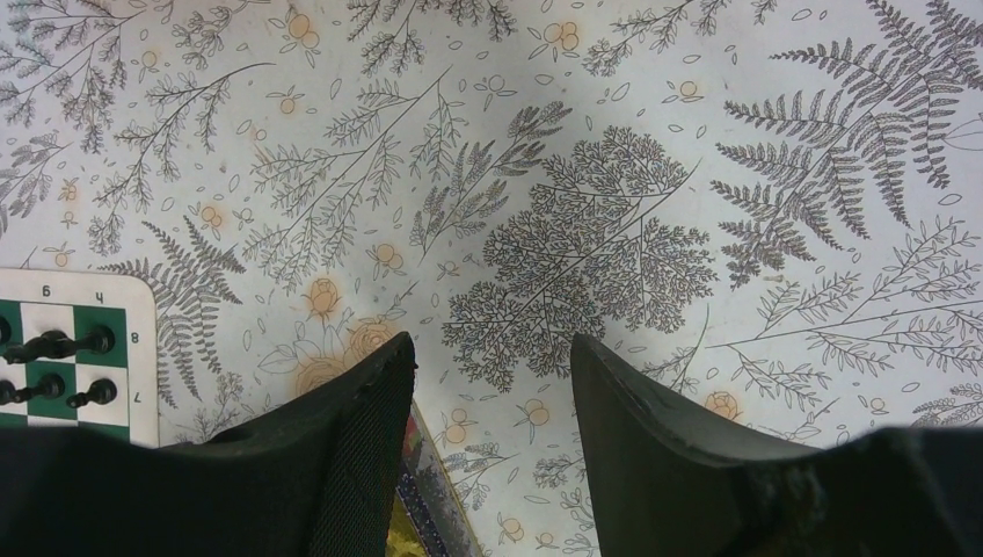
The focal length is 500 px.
**Project the fingertip-to-black pawn near 100,393 vector onto the approach axis: how long is it?**
0.060 meters

**Tell me whether the jaws would still fall short of the board near 52,301 once pushed 0.2 meters along their axis. Reply YES or NO.**
NO

**Determine if the end effector, advanced 0.2 meters along its pointing direction, would still be short of the bare floral desk cover near 493,174. Reply YES or NO.**
NO

